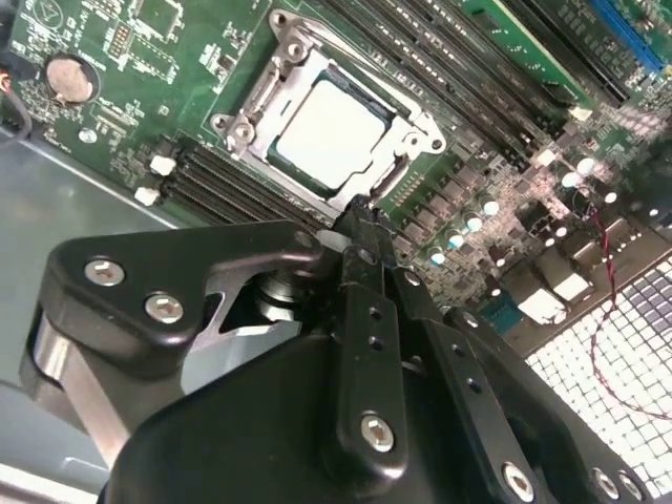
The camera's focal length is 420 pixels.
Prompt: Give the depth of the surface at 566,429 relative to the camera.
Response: 8.6cm

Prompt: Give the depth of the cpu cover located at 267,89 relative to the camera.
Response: 19.2cm

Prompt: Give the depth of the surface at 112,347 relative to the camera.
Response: 6.6cm

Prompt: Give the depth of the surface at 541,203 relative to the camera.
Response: 22.7cm

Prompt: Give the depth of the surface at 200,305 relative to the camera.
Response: 7.4cm

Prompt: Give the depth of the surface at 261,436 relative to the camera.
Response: 6.1cm

